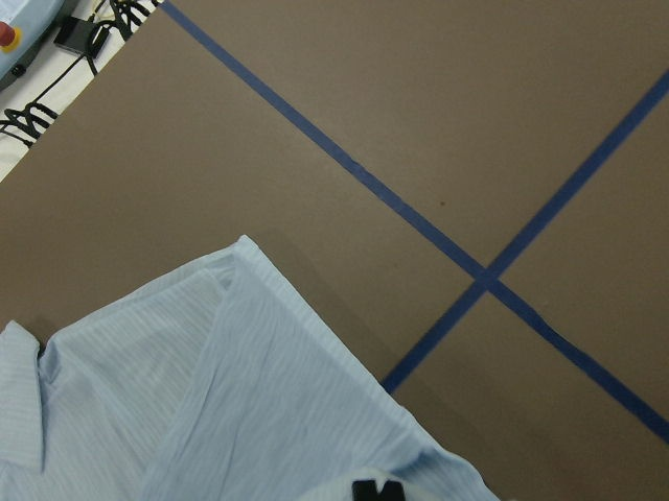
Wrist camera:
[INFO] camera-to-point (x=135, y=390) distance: 37.3 centimetres
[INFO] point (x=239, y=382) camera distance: 34.7 centimetres
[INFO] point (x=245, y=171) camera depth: 39.6 centimetres
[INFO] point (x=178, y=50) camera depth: 45.1 centimetres
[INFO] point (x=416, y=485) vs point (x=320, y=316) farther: point (x=320, y=316)
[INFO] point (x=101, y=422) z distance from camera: 37.5 centimetres
